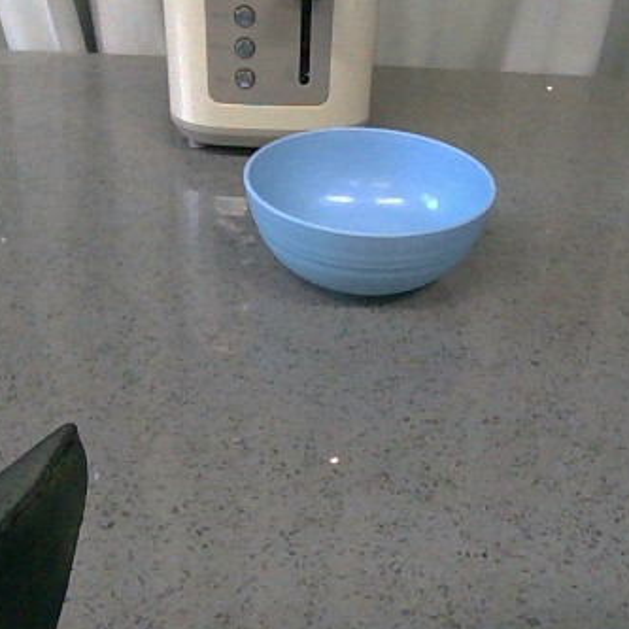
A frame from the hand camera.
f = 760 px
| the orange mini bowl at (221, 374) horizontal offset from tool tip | No orange mini bowl in view. |
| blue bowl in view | Yes. |
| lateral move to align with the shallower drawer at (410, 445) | No shallower drawer visible. |
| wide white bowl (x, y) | Not in the image. |
